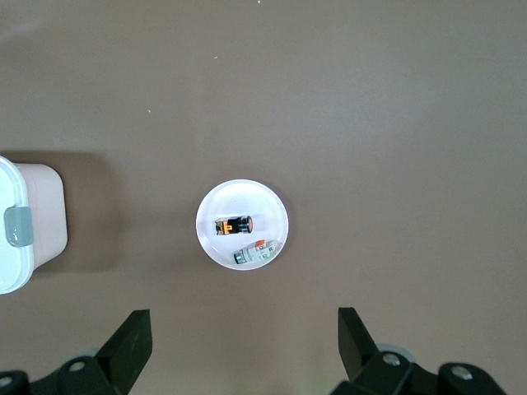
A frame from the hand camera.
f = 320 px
what depth is the orange switch at
Report lengths in centimeters. Return JSON.
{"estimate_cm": 61.5}
Guess how far the white box is from the lens. Report lengths in centimeters. Return JSON.
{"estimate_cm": 56.2}
For my lab report, what is the width of the pink plate? Report lengths in centimeters. Return JSON.
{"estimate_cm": 18.5}
